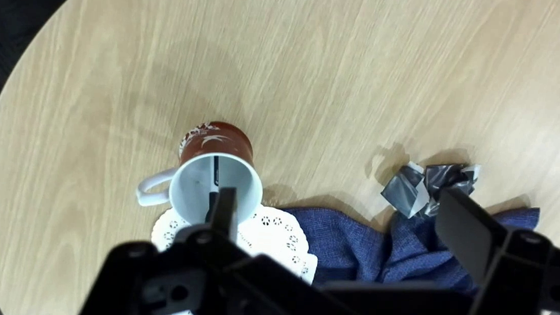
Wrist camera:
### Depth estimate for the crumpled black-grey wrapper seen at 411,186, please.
46.7 cm

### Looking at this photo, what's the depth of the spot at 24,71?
37.8 cm

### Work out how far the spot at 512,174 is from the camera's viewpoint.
55.2 cm

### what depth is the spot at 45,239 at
46.1 cm

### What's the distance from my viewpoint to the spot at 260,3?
39.4 cm

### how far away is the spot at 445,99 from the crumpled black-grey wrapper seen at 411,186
12.0 cm

